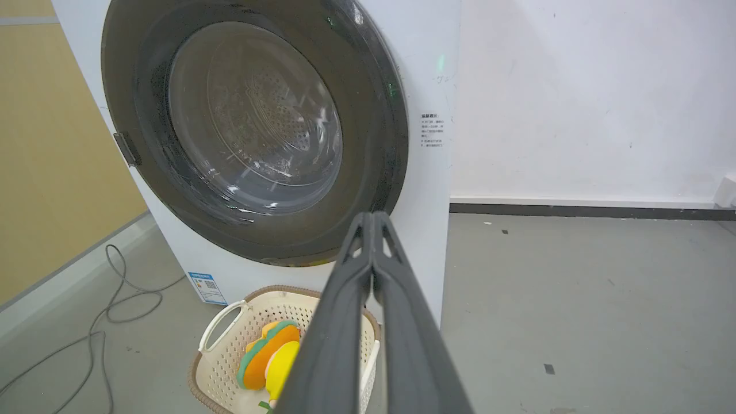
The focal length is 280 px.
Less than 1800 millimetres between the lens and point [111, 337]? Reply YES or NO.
YES
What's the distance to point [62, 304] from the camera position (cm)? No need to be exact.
~85 centimetres
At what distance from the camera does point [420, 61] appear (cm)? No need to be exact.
~35 centimetres
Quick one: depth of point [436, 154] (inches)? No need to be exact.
~16 inches
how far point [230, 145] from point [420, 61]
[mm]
~372 millimetres
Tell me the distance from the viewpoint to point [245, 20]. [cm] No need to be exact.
~36 centimetres
